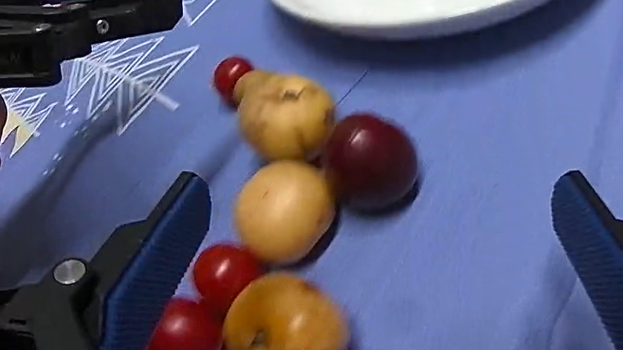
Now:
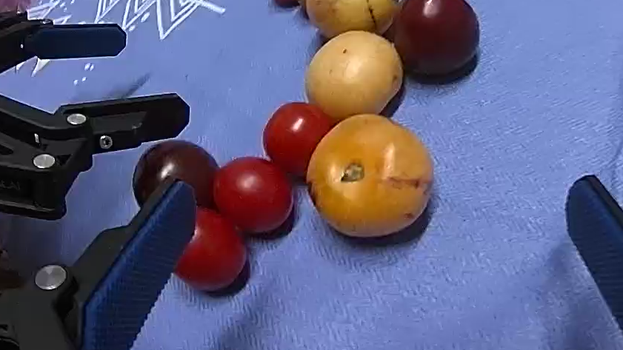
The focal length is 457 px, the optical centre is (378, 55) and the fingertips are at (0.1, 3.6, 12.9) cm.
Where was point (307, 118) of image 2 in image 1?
[232, 261]
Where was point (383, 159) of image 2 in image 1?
[286, 333]
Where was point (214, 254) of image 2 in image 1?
out of view
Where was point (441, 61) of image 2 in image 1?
[373, 197]
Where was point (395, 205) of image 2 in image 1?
out of view
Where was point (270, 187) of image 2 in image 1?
[196, 330]
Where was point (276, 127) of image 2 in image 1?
[201, 271]
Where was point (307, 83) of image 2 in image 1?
[235, 218]
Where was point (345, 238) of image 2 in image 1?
out of view
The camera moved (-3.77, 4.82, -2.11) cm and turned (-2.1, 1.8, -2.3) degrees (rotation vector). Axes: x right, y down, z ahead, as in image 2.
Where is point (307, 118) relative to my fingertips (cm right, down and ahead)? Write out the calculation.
In image 1: (232, 261)
Lens distortion: too large to triangulate
Depth by eye: about 18.1 cm
Right of the camera = (x - centre x) * depth / focal length = (307 - 378) * 18.1 / 457 = -2.8 cm
Down from the camera = (y - centre y) * depth / focal length = (118 - 55) * 18.1 / 457 = 2.5 cm
From the fingertips = (right, down, depth) - fingertips = (-2.8, 2.5, 18.1) - (0.1, 3.6, 12.9) = (-2.9, -1.1, 5.2) cm
Between the fingers? no
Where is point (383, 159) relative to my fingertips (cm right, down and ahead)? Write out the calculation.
In image 1: (286, 333)
Lens distortion: too large to triangulate
Depth by eye: about 14.7 cm
Right of the camera = (x - centre x) * depth / focal length = (383 - 378) * 14.7 / 457 = 0.2 cm
Down from the camera = (y - centre y) * depth / focal length = (159 - 55) * 14.7 / 457 = 3.3 cm
From the fingertips = (right, down, depth) - fingertips = (0.2, 3.3, 14.7) - (0.1, 3.6, 12.9) = (0.1, -0.3, 1.8) cm
Between the fingers? no
